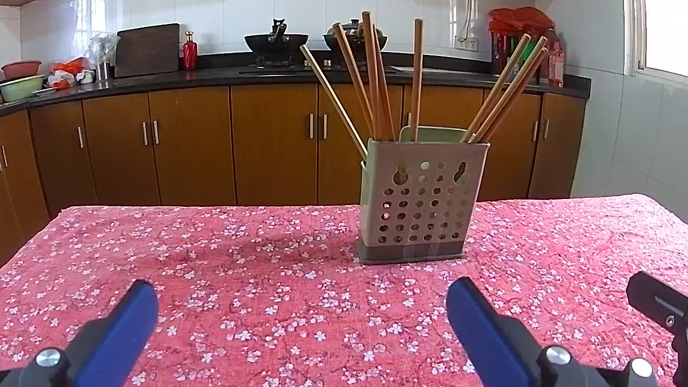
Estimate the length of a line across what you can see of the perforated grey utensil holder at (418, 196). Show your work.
Real size ~ 15.2 cm
Opposite edges: (417, 260), (428, 126)
Size in pixels = sqrt((428 - 417)**2 + (260 - 126)**2) = 134 px
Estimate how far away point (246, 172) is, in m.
1.559
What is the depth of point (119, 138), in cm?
147.0
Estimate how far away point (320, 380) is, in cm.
23.1
